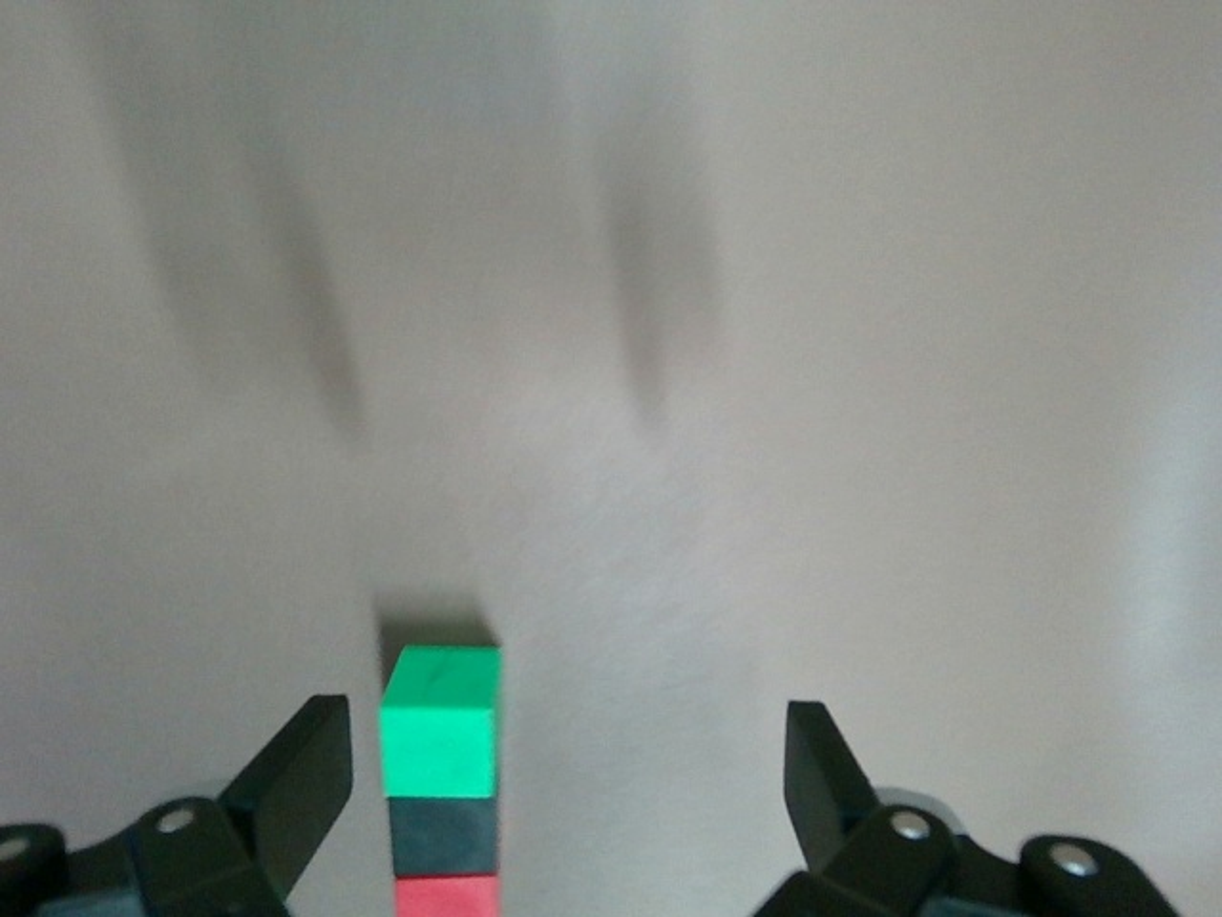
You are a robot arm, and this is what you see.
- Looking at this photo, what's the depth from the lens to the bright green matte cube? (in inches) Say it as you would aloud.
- Nine inches
